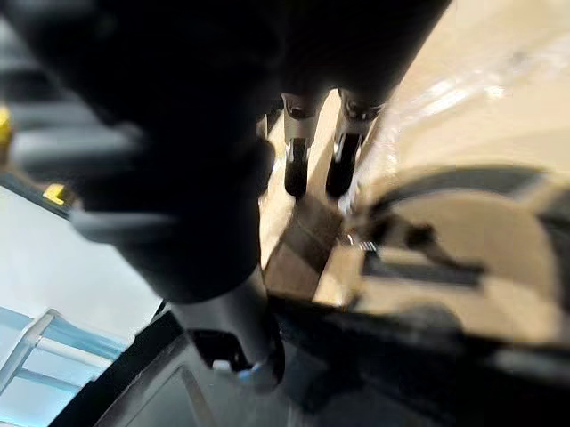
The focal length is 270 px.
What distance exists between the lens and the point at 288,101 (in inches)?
4.45

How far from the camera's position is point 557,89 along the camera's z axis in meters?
0.116

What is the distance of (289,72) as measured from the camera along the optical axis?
8.3 cm

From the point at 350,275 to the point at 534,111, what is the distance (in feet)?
0.360

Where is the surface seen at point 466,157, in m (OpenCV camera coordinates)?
(0.068, -0.024, 0.096)

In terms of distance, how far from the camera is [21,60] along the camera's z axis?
0.045 meters

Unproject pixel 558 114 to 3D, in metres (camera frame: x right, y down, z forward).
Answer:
(0.119, -0.046, 0.110)

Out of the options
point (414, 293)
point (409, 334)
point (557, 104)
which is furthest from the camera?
point (557, 104)

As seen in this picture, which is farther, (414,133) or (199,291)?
(414,133)

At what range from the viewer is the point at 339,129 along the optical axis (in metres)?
0.131

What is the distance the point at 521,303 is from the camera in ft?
0.202

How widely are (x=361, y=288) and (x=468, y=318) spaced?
46mm

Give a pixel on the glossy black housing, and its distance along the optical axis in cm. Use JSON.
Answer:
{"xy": [374, 391], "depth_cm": 7.7}

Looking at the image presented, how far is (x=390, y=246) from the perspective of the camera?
10.3 centimetres

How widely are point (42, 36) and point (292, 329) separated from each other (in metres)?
0.111

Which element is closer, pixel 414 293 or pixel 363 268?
pixel 414 293

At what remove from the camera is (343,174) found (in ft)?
0.492

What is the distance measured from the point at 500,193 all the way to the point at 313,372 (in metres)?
0.091
